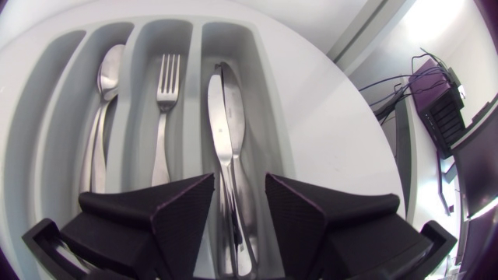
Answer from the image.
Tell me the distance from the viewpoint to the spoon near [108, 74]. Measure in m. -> 0.143 metres
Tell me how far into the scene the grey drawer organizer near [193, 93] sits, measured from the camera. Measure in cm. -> 14.9 centimetres
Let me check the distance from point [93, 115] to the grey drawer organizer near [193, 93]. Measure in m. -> 0.115 metres
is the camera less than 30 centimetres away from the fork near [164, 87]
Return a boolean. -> True
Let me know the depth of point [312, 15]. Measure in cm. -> 43.1 centimetres
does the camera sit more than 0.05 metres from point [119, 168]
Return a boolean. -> True
